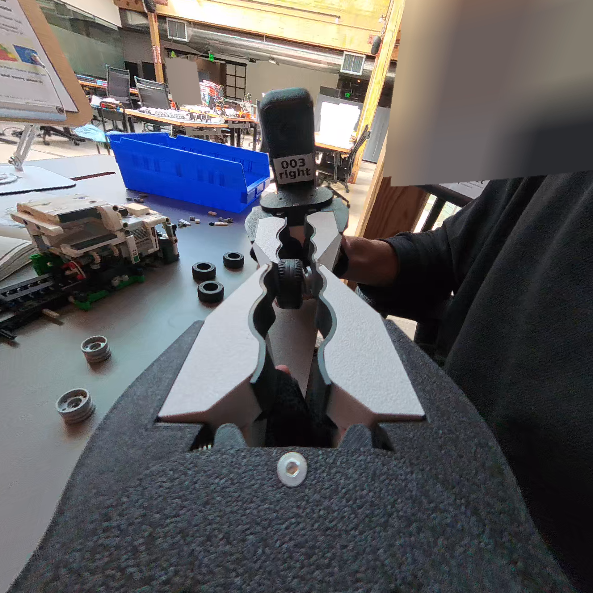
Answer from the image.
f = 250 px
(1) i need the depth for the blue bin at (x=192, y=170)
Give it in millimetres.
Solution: 507 millimetres
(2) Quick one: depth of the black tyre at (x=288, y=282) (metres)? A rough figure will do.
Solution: 0.14 metres
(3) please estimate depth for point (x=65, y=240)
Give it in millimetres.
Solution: 247 millimetres
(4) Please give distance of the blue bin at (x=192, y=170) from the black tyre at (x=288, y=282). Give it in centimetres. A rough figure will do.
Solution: 49 centimetres
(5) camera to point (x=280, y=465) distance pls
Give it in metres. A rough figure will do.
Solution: 0.05 metres
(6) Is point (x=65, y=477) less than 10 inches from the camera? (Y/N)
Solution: Y
